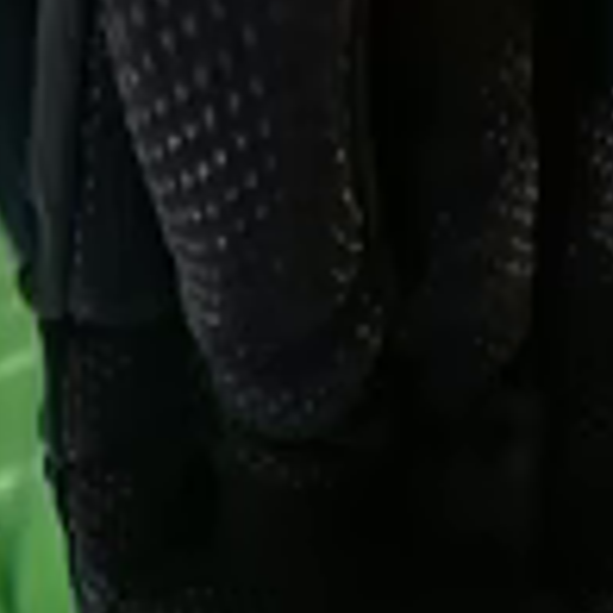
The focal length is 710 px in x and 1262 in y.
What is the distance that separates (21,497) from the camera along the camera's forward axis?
134.8cm

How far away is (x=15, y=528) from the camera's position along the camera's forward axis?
136.9cm

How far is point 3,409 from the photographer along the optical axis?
4.317 ft

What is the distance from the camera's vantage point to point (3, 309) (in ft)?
4.267
